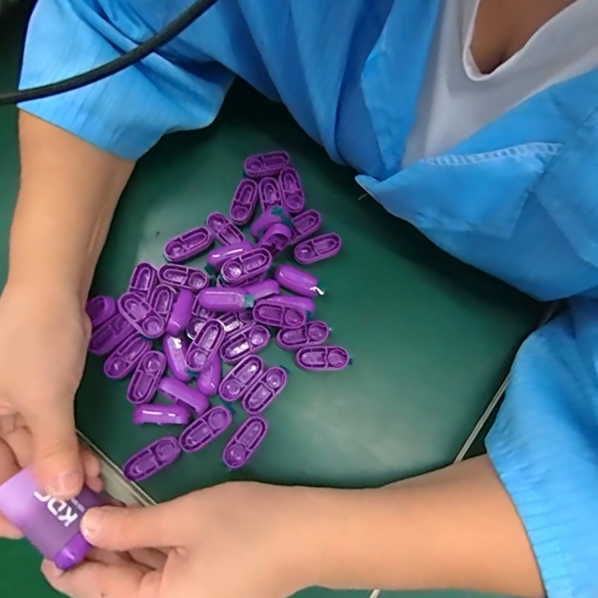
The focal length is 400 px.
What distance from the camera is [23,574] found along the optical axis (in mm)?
514

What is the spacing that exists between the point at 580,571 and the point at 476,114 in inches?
8.69

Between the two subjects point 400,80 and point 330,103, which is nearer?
point 400,80

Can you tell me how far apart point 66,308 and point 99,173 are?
91 millimetres

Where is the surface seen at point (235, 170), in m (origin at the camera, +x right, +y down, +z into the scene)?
(-0.048, -0.098, 0.300)

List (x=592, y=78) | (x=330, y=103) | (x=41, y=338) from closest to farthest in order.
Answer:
(x=592, y=78)
(x=41, y=338)
(x=330, y=103)

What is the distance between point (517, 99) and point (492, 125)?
2.4 centimetres

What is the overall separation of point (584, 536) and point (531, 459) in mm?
36

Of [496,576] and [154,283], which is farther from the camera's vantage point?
[154,283]

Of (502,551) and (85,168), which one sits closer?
(502,551)

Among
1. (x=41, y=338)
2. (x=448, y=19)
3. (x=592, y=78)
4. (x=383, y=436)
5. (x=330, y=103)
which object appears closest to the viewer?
(x=592, y=78)

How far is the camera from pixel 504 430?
223 mm

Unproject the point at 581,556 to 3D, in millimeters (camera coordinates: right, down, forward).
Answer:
(128, 117, 179)

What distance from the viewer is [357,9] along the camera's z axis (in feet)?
0.601

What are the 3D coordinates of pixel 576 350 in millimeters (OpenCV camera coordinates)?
(161, 30, 229)

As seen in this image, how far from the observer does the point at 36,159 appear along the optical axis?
234 millimetres

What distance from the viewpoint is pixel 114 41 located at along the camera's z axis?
0.779 feet

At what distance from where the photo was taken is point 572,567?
0.179 meters

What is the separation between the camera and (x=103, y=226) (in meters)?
0.265

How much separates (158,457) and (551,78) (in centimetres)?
28.2

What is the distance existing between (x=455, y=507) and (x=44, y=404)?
8.24 inches

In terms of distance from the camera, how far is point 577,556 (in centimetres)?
17.9

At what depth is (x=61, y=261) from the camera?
0.729 feet
